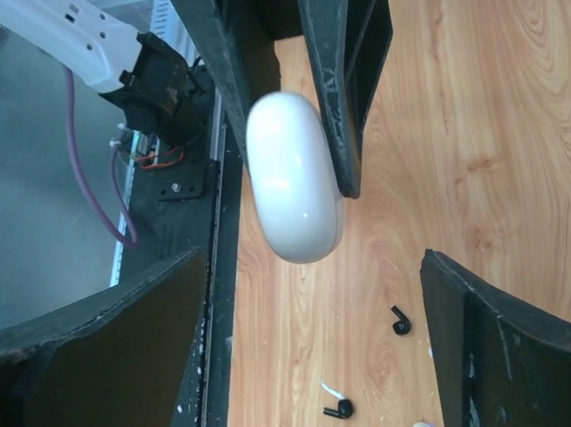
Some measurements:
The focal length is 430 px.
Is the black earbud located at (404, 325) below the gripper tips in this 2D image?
Yes.
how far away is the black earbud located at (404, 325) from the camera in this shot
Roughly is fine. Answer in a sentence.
The camera is 43 cm from the black earbud located at (404, 325).
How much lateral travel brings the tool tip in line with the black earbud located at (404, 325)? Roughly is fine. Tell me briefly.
9 cm right, more or less.
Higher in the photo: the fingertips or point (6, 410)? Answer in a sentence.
In the photo, the fingertips appear higher than point (6, 410).
